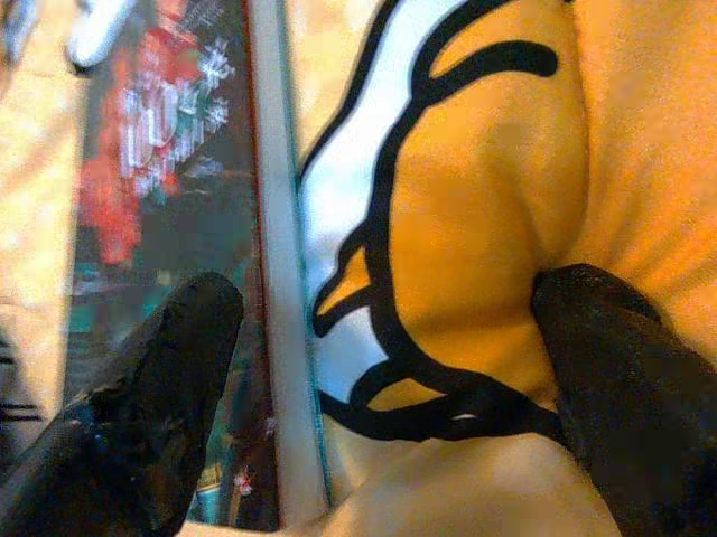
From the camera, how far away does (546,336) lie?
0.308 ft

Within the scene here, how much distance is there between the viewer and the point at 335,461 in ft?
0.373

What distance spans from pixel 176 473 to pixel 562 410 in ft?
0.222

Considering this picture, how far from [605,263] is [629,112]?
0.099 ft

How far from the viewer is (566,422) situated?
0.276 ft

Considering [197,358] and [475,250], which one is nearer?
[197,358]

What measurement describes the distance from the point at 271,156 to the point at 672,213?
0.319ft

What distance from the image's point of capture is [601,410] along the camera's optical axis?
7.4 centimetres

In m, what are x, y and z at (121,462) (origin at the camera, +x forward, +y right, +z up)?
(0.058, -0.030, -0.025)

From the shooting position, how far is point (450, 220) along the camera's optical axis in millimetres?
99

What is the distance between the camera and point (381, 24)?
115 millimetres

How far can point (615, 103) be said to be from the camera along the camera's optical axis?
90 millimetres

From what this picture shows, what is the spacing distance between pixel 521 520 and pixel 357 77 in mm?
109

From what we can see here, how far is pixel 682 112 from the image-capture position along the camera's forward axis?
84 millimetres

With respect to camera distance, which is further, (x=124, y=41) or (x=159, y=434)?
(x=124, y=41)

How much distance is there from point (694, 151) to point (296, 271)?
0.298 feet

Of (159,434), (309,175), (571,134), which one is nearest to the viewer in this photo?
(159,434)

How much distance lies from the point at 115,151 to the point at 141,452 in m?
0.168

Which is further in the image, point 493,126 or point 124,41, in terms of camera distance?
point 124,41

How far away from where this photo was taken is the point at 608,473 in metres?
0.072

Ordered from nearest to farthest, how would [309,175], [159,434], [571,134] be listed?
[159,434], [571,134], [309,175]

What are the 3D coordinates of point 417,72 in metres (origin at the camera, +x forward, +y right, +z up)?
(0.107, 0.014, 0.046)

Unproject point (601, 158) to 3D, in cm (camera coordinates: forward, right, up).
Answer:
(9.3, 5.0, 2.2)
